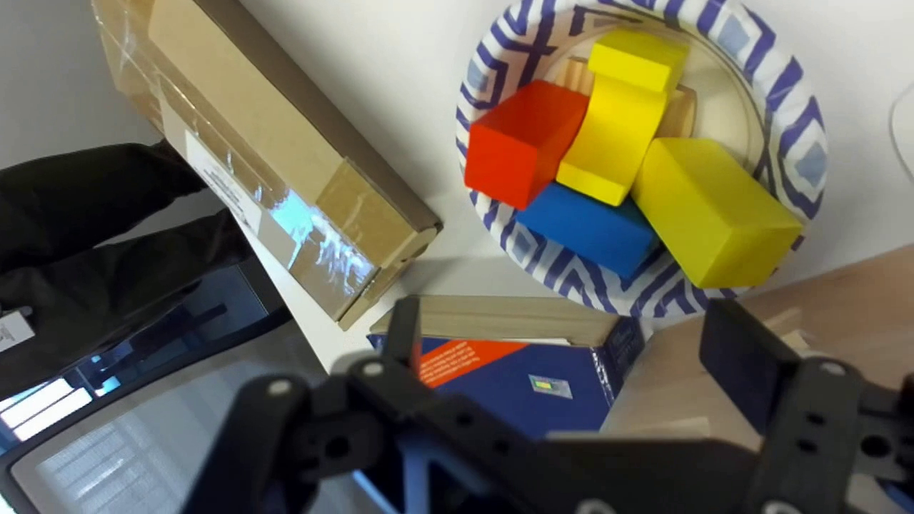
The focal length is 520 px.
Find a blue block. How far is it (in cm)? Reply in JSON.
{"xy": [604, 233], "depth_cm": 22.8}
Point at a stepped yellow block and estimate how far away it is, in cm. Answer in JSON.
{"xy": [636, 58], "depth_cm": 18.5}
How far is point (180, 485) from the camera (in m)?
0.76
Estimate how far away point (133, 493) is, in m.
0.72
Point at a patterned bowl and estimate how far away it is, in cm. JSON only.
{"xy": [779, 145], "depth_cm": 18.0}
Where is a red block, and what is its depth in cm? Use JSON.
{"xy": [522, 136], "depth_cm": 19.6}
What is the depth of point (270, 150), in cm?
29.7
